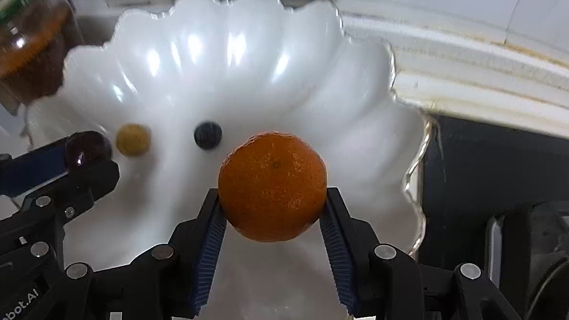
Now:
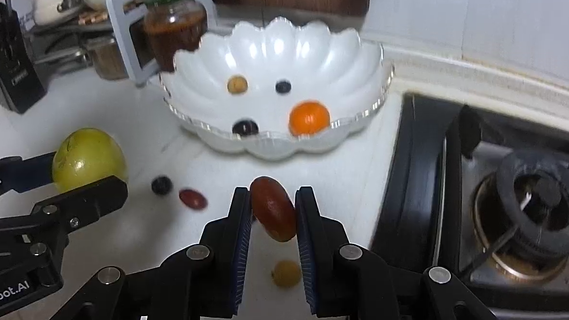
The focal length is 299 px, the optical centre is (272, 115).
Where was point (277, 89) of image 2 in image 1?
[198, 142]
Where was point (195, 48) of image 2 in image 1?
[58, 85]
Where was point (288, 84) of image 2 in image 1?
[215, 129]
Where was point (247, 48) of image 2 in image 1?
[144, 58]
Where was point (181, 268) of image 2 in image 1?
on the gripper
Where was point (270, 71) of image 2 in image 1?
[186, 93]
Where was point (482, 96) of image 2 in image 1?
[523, 99]
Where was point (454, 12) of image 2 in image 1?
out of view
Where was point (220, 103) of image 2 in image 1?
hidden
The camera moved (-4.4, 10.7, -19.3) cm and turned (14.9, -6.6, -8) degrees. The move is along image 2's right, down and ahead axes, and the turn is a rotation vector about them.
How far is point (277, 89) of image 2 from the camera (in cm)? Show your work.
Match in image 1: (198, 142)
Lens distortion: small
With the camera's turn undone = (198, 142) rotated by (-14.9, 6.6, 8) degrees = (222, 214)
Shift in y = 214 - 89 = 125 px
Pixels from centre = 214 - 115 = 99 px
Depth = (focal length · move down - pixels from centre · move ahead) / shift = (299 · 10.7 - 99 · (-19.3)) / 125 = (3199.3 - (-1910.7)) / 125 = 5110 / 125 = 40.9 cm
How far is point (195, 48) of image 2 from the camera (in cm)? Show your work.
Match in image 1: (58, 85)
Lens distortion: too large to triangulate
Depth ≈ 43.7 cm
